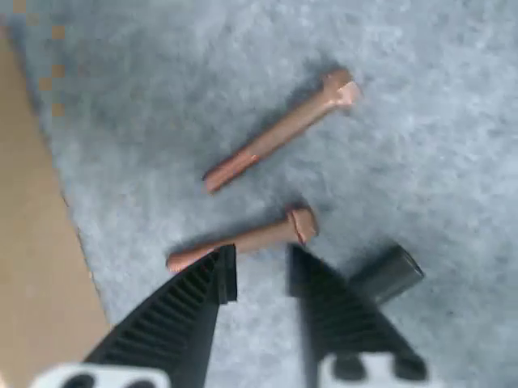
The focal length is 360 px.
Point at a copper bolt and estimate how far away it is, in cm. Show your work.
Position in the image: (341, 92)
Edge pixels: (207, 173), (353, 81)
Apparent size = √((353 - 207)² + (173 - 81)²) = 173 px
Physical size ≈ 7.2 cm
Distance from the camera = focal length · physical size / apparent size = 360 · 7.2 / 173 = 15.0 cm
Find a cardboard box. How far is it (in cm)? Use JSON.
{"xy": [53, 321], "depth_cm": 15.8}
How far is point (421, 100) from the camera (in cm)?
15.0
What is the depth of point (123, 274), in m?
0.191
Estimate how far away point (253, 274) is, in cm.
18.4
